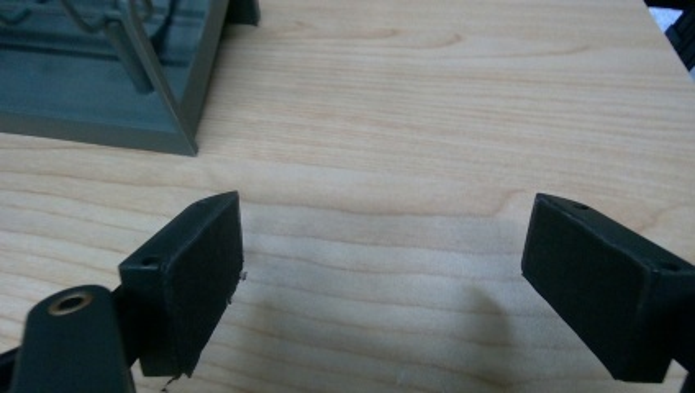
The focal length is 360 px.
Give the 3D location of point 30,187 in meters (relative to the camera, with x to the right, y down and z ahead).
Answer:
(-0.118, -0.003, 0.132)

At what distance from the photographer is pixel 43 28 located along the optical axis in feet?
0.47

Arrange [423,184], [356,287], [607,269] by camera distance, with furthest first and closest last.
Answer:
1. [423,184]
2. [356,287]
3. [607,269]

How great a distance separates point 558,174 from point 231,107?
5.36 inches

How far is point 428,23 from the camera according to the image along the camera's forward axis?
0.19 meters

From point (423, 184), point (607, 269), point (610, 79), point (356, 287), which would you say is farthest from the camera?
point (610, 79)

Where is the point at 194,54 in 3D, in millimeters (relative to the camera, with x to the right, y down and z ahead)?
(-60, -55, 138)

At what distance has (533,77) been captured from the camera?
16.7 cm

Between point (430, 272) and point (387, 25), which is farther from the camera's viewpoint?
point (387, 25)

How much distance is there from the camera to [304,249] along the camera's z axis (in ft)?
0.39

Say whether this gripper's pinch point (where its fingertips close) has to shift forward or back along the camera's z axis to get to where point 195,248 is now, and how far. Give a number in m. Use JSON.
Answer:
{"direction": "back", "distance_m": 0.041}

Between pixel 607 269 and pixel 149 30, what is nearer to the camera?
pixel 607 269

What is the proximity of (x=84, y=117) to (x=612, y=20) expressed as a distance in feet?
0.86

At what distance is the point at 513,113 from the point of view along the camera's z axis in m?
0.15

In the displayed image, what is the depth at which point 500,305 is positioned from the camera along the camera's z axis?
10.8cm

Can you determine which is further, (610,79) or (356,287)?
(610,79)

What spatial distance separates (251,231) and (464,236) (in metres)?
0.07

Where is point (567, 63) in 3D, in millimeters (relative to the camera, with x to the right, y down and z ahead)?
(108, -65, 173)

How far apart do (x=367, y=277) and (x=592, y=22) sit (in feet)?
0.63

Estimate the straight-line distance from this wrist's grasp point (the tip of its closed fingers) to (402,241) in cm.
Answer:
1.5

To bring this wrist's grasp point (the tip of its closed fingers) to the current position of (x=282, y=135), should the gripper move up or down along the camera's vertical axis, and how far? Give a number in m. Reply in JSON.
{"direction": "up", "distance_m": 0.032}

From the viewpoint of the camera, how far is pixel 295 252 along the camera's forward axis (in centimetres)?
11.8

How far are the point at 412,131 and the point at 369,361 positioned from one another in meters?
0.09

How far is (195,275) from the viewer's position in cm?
7.1

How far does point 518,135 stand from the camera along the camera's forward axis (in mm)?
147

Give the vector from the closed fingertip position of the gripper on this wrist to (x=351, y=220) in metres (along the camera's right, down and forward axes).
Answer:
(-0.007, 0.002, 0.012)

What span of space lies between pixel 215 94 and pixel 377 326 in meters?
0.12
